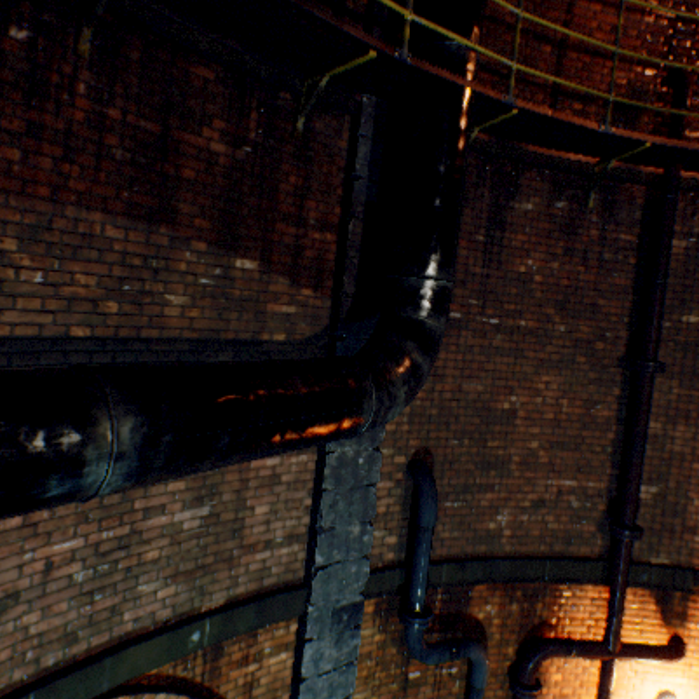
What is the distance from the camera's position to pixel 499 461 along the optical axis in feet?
22.0

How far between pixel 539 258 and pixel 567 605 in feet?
14.4

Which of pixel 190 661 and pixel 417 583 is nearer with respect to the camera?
pixel 190 661

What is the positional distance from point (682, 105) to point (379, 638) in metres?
7.02

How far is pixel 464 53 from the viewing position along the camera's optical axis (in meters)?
4.58

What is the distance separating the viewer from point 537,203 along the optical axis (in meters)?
6.42

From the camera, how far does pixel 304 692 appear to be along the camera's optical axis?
5.82 m

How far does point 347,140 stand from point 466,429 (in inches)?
137

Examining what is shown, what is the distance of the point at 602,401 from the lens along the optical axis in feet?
22.4

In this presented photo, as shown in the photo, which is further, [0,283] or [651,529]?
[651,529]

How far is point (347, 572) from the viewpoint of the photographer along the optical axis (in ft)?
19.3

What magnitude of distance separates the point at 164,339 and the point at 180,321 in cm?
19

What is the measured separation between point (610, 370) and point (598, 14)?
4211 mm

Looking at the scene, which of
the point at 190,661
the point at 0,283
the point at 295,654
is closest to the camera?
the point at 0,283

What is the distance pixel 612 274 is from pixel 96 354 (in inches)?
226

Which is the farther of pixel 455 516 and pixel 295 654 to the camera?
pixel 455 516

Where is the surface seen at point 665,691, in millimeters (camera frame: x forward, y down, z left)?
(7139, 4376, -4078)

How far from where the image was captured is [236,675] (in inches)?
219

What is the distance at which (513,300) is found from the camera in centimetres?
649

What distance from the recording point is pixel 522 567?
6807 millimetres

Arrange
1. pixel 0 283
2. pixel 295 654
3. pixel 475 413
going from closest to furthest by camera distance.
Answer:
pixel 0 283
pixel 295 654
pixel 475 413

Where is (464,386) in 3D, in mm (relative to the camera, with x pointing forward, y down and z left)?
(6448, 414, -1360)

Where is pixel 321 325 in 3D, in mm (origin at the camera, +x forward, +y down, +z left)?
(5552, -254, 257)
